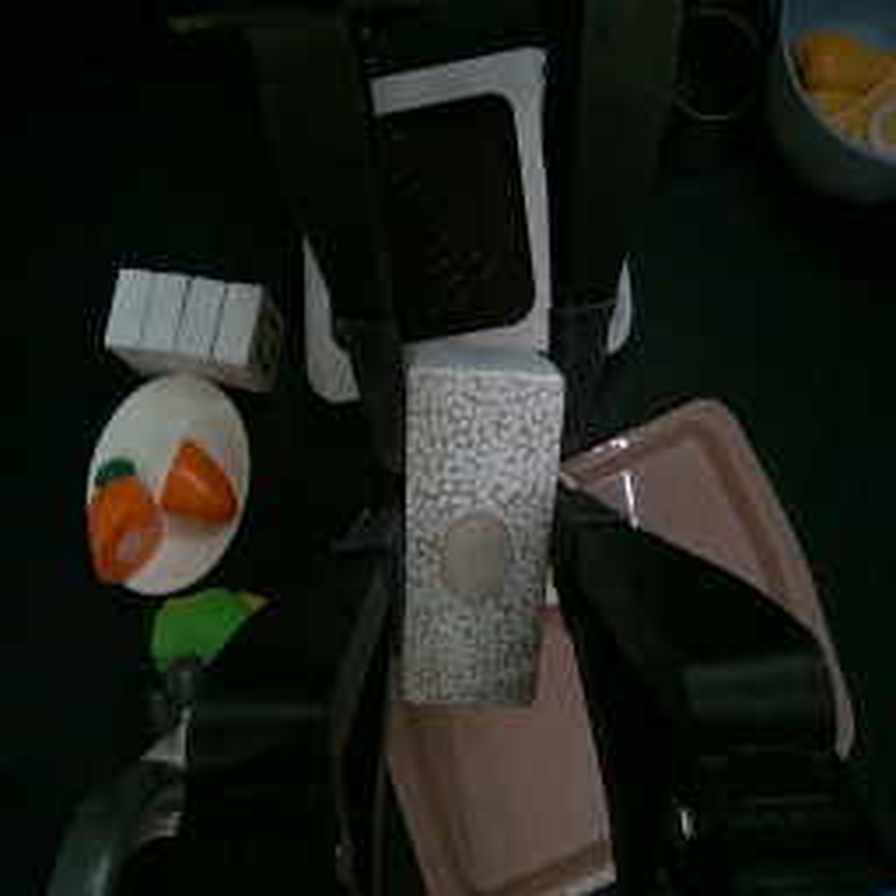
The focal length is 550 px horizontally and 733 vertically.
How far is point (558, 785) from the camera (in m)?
0.295
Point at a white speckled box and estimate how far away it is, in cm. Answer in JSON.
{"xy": [481, 523], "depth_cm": 12.7}
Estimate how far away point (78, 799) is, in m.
0.313
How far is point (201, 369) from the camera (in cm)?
35.0
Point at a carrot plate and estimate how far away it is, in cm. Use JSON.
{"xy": [169, 474], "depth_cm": 32.6}
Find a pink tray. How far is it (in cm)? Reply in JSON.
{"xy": [719, 523], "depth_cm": 32.0}
